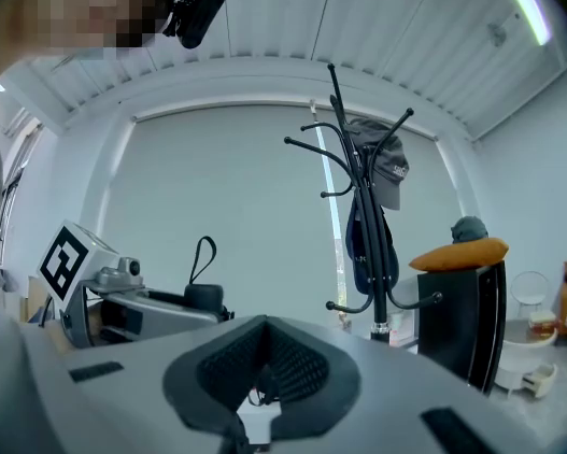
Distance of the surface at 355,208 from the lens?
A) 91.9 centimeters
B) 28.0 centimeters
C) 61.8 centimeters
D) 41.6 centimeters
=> D)
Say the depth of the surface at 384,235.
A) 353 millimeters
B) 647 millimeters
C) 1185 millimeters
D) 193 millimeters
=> A)
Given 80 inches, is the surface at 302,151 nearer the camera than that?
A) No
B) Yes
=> B)
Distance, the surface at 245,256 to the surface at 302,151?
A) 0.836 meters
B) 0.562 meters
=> A)
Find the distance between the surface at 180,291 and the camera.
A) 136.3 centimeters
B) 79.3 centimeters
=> B)
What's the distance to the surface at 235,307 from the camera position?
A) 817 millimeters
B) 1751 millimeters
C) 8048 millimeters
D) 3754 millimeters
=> A)
